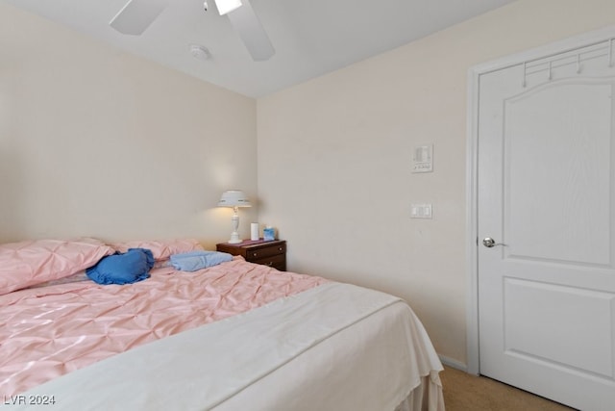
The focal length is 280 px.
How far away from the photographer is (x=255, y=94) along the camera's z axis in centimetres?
338

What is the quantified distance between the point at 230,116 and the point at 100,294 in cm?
227

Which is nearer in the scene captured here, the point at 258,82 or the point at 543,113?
the point at 543,113

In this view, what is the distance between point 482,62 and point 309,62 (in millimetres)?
1416

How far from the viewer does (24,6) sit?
75.2 inches

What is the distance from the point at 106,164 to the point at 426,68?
2.72 m

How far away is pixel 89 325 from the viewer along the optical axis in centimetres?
118

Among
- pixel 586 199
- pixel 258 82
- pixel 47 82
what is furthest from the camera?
pixel 258 82

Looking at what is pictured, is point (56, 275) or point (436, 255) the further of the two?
point (436, 255)

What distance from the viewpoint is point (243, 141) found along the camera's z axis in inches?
133

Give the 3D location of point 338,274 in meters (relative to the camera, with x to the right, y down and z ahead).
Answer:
(0.31, 0.69, 2.78)

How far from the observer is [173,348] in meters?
0.95

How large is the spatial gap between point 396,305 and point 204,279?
1.23 meters

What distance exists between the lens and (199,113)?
9.65ft

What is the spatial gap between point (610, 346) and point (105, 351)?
2.48 metres

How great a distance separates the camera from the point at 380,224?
247cm

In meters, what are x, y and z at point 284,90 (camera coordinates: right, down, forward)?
(-0.26, -1.33, 3.22)

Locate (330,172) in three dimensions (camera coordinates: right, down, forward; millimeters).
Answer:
(230, -332, 2814)

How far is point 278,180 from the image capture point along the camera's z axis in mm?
3328

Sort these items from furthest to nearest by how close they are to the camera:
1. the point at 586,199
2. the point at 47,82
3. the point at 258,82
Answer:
the point at 258,82, the point at 47,82, the point at 586,199

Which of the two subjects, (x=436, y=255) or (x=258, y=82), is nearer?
(x=436, y=255)

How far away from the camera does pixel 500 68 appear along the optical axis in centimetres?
186

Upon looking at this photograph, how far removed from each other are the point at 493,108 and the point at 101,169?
3.02m
